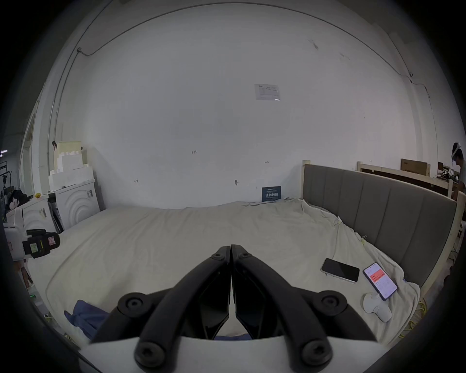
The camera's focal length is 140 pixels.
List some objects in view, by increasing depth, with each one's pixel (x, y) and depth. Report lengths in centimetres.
- white paper notice: [263, 92], 101.7 cm
- dark blue sign: [274, 193], 120.3 cm

